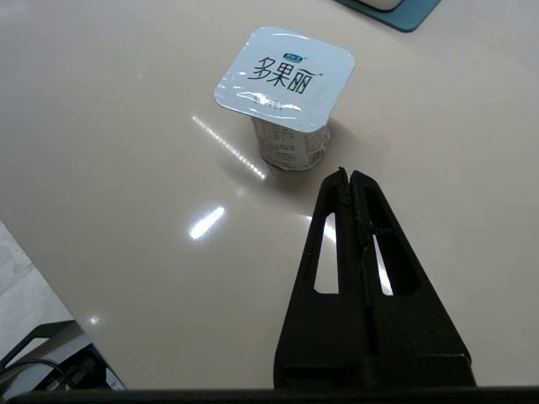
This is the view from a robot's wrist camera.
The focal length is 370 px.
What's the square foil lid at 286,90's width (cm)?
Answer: 6.4
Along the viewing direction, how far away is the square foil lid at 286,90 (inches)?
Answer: 8.2
